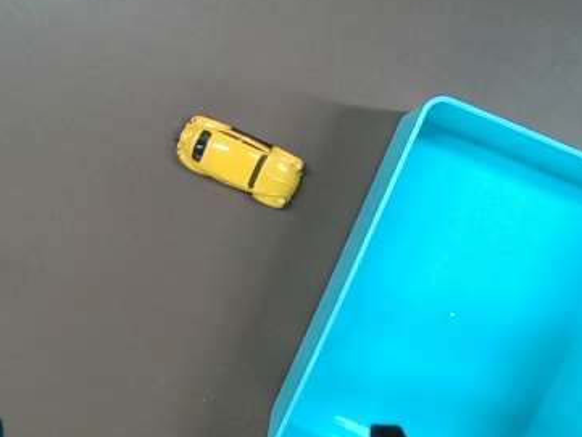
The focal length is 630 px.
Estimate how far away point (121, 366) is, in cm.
56.9
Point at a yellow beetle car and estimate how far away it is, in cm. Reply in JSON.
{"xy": [220, 152], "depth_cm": 50.7}
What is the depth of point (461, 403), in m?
0.56
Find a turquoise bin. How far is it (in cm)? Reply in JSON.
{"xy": [521, 287], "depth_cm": 53.8}
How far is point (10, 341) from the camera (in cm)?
57.1
